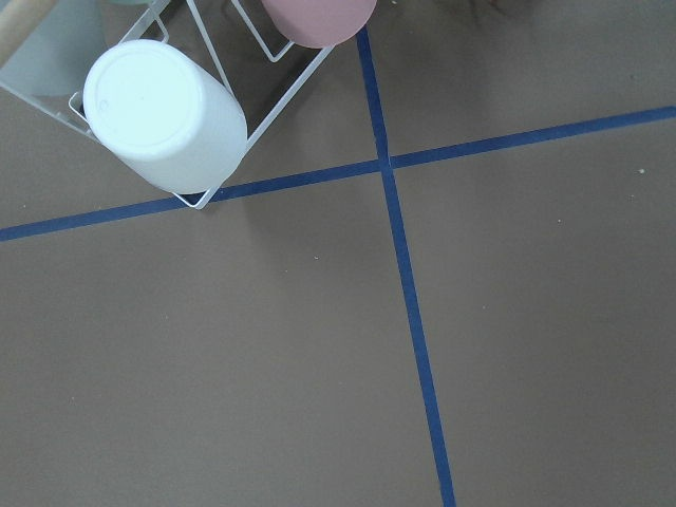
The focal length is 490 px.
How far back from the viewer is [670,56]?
390 millimetres

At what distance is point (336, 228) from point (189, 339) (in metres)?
0.146

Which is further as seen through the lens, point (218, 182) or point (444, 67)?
point (444, 67)

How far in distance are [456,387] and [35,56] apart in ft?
1.173

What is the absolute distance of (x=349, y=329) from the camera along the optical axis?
38.8cm

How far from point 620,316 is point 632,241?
0.060 metres

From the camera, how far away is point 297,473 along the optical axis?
38.6 centimetres

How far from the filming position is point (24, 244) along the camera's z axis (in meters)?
0.393

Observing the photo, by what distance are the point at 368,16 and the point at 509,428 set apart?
1.058 feet

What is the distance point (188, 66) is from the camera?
231 mm

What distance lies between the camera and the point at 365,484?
385 mm

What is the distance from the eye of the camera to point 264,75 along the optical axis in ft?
1.289

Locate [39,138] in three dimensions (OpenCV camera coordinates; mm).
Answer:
(-241, -95, 394)

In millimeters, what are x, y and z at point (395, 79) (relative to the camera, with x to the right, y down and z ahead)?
(46, -141, 393)

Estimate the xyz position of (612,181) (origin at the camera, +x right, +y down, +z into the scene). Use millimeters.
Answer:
(217, -60, 388)

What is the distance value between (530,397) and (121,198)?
0.360 meters

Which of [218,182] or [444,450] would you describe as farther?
[444,450]

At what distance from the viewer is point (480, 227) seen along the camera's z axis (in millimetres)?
389

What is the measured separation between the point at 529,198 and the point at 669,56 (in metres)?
0.160

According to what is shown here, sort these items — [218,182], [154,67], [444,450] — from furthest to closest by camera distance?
[444,450]
[218,182]
[154,67]

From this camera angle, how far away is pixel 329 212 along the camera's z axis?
391 mm

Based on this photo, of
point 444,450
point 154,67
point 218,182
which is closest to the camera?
point 154,67

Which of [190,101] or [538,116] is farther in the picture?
[538,116]
